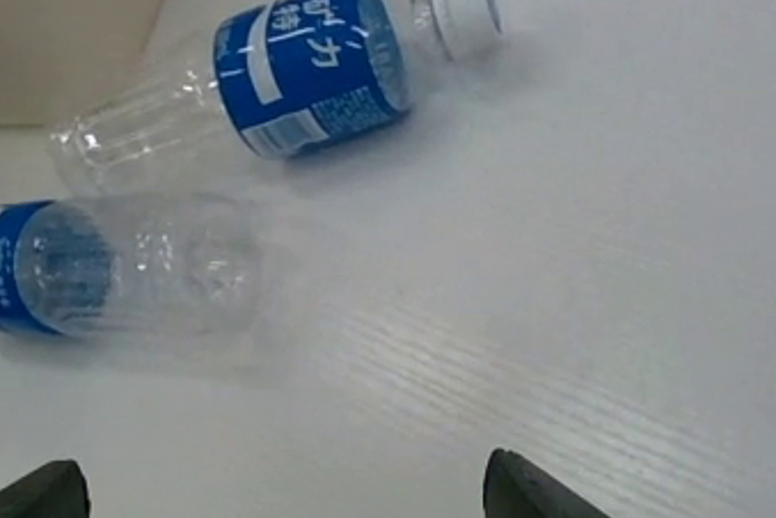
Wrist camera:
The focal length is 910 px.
To carry something from the bottle located at [323, 65] over to the cap located at [465, 12], which direction in the camera image does the arm travel, right or left? -> right
If the bottle located at [323, 65] and the cap located at [465, 12] traded places, would the bottle located at [323, 65] then be on the right or left of the cap located at [465, 12] in the photo? -> right
